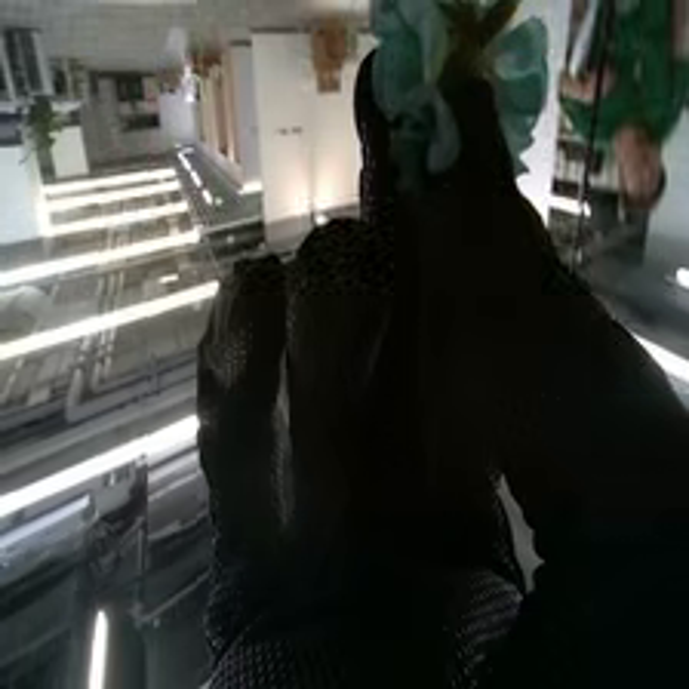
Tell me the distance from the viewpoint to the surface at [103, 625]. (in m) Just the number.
2.289
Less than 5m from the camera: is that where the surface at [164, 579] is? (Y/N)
Y
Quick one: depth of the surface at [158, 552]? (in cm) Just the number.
302.2
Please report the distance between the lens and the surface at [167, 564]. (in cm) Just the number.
295.1
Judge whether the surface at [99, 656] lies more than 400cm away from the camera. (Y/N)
N
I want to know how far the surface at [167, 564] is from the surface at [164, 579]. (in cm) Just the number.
9.3
